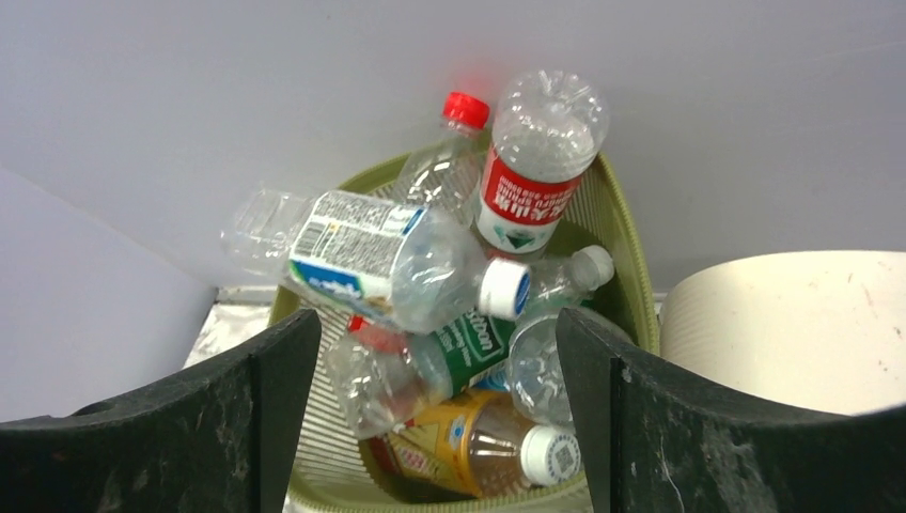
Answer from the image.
> Looking at the picture, would you say the white cap at <504, 280> is left or right of the bin at <341, 472>?
right
> On the screen, to get to the red cap at <467, 109>, which vertical direction does the bottle at <385, 255> need to take?
up
> The red cap at <467, 109> needs to end up where the white cap at <504, 280> is; how far left/right, up/down and forward/back should it go by the camera's axes? (Unit: centimetres) Round it.
2 right, then 11 down, then 7 back
> Are the fingertips left or right of the bottle at <385, 255> from this viewpoint?
right
> To get the bottle at <385, 255> onto the bin at <341, 472>, is the required image direction down or up?
down
> Would a 14 cm forward shift leave the gripper's fingertips beyond the bottle at <385, 255>? Yes or no?
yes
